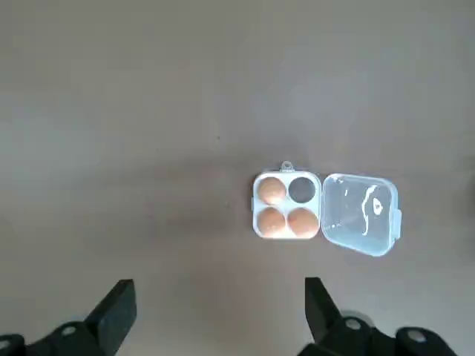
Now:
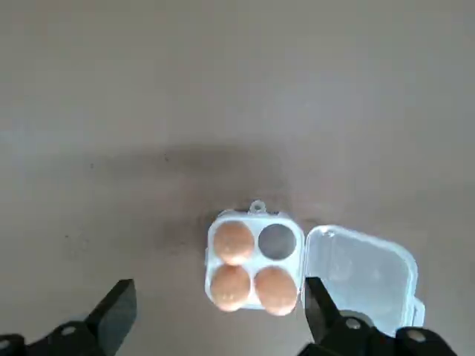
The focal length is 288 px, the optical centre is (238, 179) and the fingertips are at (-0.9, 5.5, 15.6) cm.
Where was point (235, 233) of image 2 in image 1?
[273, 184]
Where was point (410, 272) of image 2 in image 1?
[392, 194]
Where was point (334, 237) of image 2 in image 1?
[343, 183]
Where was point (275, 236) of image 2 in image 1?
[300, 185]
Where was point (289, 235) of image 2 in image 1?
[310, 184]
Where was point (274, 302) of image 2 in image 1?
[303, 230]
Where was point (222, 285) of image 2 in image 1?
[265, 220]
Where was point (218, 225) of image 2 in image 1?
[260, 180]
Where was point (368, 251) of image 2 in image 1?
[365, 187]
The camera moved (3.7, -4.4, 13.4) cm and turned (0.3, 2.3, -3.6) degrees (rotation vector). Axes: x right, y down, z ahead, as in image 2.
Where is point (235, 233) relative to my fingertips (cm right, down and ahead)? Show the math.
Same point in image 1: (273, 184)
Lens distortion: small
With the camera's turn undone = (273, 184) rotated by (-0.3, -2.3, 3.6) degrees = (261, 187)
Shift in y = 187 − 233 = -46 px
Pixels from centre = 187 − 179 = 8 px
Depth = (focal length × move down − pixels from centre × move ahead) ÷ shift = (288 × (-4.4) − 8 × 13.4) ÷ (-46) = (-1267.2 − 107.2) ÷ (-46) = -1374.4 ÷ (-46) = 29.9 cm
Right of the camera = (x − centre x) × depth ÷ focal length = (235 − 238) × 29.9 ÷ 288 = -0.3 cm
Down from the camera = (y − centre y) × depth ÷ focal length = (233 − 179) × 29.9 ÷ 288 = 5.6 cm
Offset = (right, down, depth) − fingertips = (-0.3, 5.6, 29.9) − (-0.9, 5.5, 15.6) = (0.6, 0.1, 14.3) cm
Would closing now pinch that exact spot? no
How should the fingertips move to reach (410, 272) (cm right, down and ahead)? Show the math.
Same point in image 1: (392, 194)
Lens distortion: small
With the camera's turn undone = (392, 194) rotated by (-0.3, -2.3, 3.6) degrees = (376, 204)
Shift in y = 204 − 272 = -68 px
Pixels from centre = 204 − 179 = 25 px
Depth = (focal length × move down − pixels from centre × move ahead) ÷ shift = (288 × (-4.4) − 25 × 13.4) ÷ (-68) = (-1267.2 − 335) ÷ (-68) = -1602.2 ÷ (-68) = 23.6 cm
Right of the camera = (x − centre x) × depth ÷ focal length = (410 − 238) × 23.6 ÷ 288 = 14.1 cm
Down from the camera = (y − centre y) × depth ÷ focal length = (272 − 179) × 23.6 ÷ 288 = 7.6 cm
Offset = (right, down, depth) − fingertips = (14.1, 7.6, 23.6) − (-0.9, 5.5, 15.6) = (15.0, 2.1, 8.0) cm
Would closing now pinch that exact spot? no
